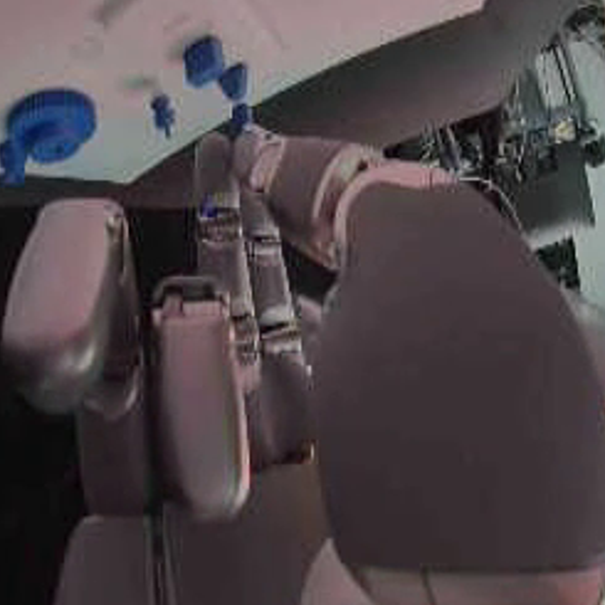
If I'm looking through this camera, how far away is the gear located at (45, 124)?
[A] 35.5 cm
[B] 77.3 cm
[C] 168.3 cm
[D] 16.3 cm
[D]
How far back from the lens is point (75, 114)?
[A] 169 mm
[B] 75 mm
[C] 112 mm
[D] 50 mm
[A]
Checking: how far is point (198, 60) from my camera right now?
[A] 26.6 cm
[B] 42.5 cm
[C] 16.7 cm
[C]
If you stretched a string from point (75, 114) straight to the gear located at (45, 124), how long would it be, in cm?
2.1 cm
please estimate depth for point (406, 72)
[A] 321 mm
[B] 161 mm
[A]
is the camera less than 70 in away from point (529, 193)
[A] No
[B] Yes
[B]
